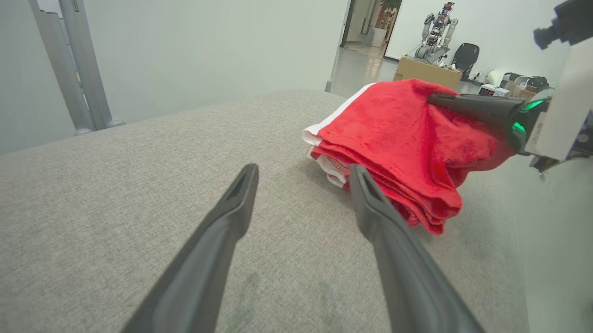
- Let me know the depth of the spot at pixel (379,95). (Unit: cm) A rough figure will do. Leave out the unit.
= 24
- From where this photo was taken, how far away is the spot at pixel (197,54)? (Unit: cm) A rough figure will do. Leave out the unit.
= 61
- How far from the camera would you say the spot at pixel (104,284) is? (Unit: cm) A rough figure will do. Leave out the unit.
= 12
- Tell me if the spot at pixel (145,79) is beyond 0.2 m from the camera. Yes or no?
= Yes.
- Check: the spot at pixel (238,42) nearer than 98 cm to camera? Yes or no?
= Yes.
